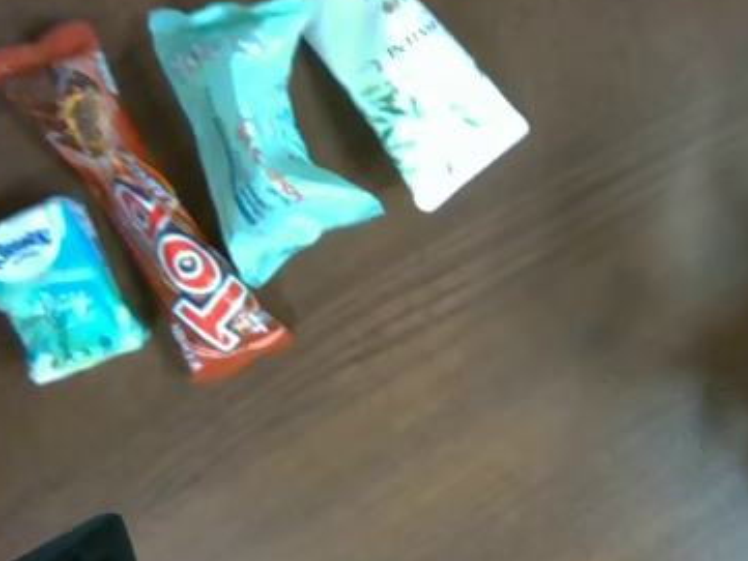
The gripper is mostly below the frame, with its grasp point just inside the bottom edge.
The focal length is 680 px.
how far is the small light-blue tissue packet off the gripper centerline, left or right, in metres?
That's 0.187 m to the left.
Camera-to-long red-brown chocolate bar wrapper range, in metres?
Around 0.304 m.
wrist view, how much up or down to line the jaws with the crinkled teal snack pouch, in metres?
Go 0.016 m up.
distance camera the crinkled teal snack pouch
(Unit: metres)
I'd estimate 0.278 m.
Camera distance of the small light-blue tissue packet, in metres?
0.298 m or so.
Give the horizontal offset in the image from the fingertips to the crinkled teal snack pouch. (Unit: metres)
Just about 0.089 m to the left.
